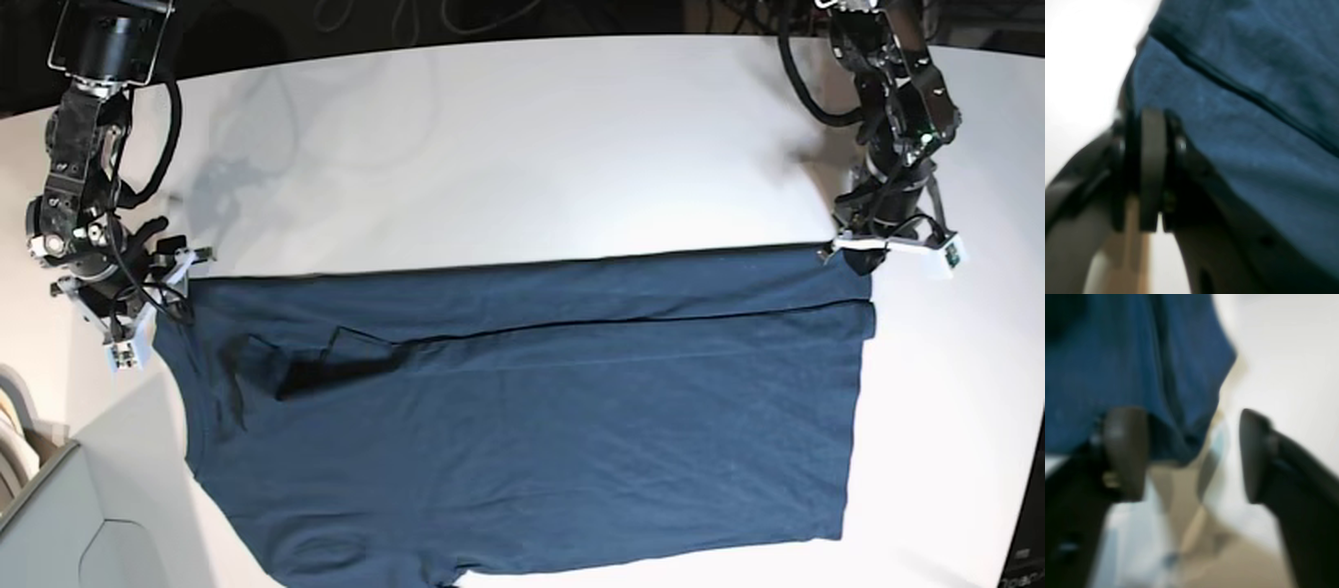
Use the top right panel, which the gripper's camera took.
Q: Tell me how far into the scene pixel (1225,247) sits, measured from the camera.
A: 69 mm.
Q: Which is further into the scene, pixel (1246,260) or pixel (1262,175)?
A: Pixel (1262,175).
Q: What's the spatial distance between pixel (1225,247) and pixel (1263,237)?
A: 9 mm.
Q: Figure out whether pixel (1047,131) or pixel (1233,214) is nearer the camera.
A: Pixel (1233,214).
